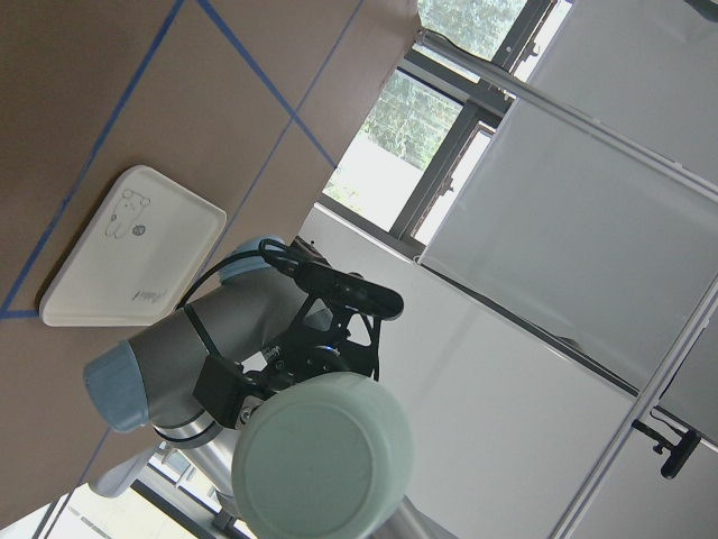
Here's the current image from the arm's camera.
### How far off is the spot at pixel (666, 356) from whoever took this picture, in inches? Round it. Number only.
47

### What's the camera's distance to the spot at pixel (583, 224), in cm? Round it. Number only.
242

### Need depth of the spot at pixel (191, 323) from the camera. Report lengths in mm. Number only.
481

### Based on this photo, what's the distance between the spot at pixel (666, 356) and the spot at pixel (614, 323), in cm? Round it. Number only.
129

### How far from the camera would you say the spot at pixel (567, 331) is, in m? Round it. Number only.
2.45

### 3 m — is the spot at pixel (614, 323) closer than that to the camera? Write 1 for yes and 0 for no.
1

